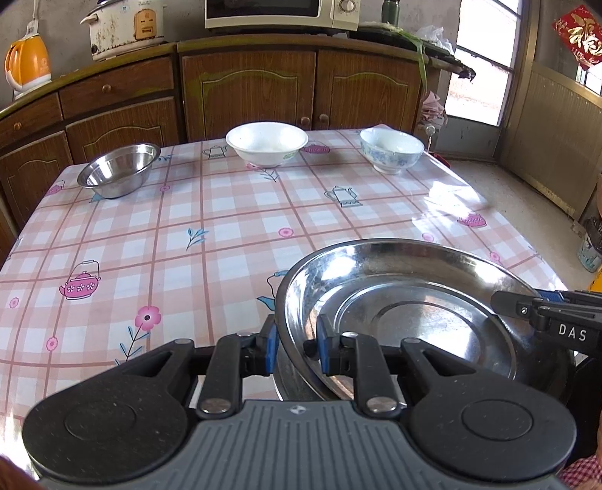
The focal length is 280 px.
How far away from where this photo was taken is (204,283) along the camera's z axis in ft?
0.982

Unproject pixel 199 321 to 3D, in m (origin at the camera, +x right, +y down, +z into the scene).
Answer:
(-0.102, 0.076, 0.263)

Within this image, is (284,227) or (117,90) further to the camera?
(117,90)

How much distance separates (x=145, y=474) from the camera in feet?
0.111

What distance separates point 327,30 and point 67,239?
0.876 metres

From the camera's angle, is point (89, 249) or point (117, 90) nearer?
point (89, 249)

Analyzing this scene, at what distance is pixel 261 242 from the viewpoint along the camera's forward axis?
0.353m

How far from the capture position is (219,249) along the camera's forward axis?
341 mm

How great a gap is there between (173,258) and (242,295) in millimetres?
109

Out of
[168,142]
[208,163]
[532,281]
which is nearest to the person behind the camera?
[532,281]

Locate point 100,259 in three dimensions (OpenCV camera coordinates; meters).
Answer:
(-0.273, 0.017, 0.313)

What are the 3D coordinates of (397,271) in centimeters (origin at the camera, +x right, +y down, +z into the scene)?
(8.2, 2.2, 23.1)

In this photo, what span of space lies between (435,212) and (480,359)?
1.041 feet

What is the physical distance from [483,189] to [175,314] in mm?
1845

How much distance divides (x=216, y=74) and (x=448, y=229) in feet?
2.221

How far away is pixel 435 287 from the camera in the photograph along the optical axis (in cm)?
21.9

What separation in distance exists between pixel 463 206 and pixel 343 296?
378mm

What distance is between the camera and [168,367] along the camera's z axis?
0.237 ft

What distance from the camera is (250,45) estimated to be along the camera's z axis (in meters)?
0.607

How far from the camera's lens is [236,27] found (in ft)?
2.063

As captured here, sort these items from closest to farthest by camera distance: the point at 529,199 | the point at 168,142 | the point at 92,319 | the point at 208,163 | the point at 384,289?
the point at 384,289 → the point at 92,319 → the point at 208,163 → the point at 168,142 → the point at 529,199

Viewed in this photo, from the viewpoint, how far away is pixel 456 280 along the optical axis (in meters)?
0.217

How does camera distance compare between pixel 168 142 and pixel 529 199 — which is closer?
pixel 168 142
